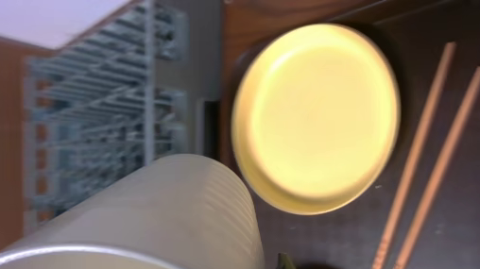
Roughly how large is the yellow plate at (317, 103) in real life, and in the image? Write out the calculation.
Real size ≈ 18.5 cm
Opposite edges: (315, 25), (315, 213)
Size in the image = 213 - 25 = 188 px
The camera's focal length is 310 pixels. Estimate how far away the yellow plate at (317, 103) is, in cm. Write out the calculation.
Distance from the camera = focal length × real size / size in the image = 310 × 18.5 / 188 = 30.5 cm
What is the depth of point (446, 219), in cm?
24.2
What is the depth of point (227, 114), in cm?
39.8
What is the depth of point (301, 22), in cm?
32.7
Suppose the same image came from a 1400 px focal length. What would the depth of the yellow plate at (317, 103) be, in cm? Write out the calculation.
Distance from the camera = focal length × real size / size in the image = 1400 × 18.5 / 188 = 137.8 cm
